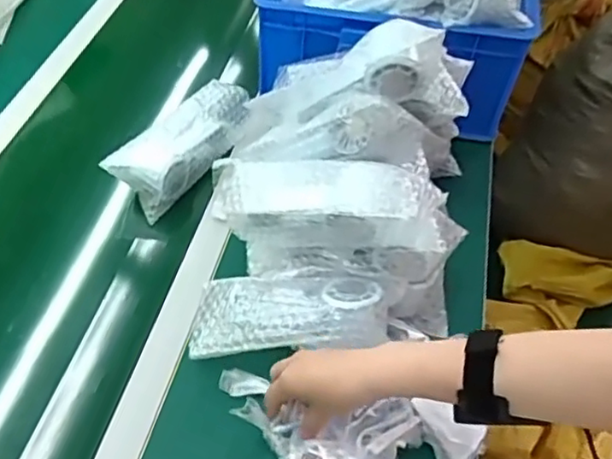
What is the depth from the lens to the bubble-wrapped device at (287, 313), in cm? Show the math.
Edge pixels: (193, 320), (386, 305)
True size parallel to the image plane ≈ 19.1 cm
Size in pixels = √((386 − 193)² + (320 − 305)²) = 194 px
Focal length ≈ 640 px
Distance from the camera = focal length × true size / size in pixels = 640 × 19.1 / 194 = 63.0 cm
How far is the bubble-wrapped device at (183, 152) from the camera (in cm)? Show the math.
Edge pixels: (132, 189), (246, 91)
True size parallel to the image plane ≈ 19.3 cm
Size in pixels = √((246 − 132)² + (189 − 91)²) = 150 px
Distance from the camera = focal length × true size / size in pixels = 640 × 19.3 / 150 = 82.3 cm
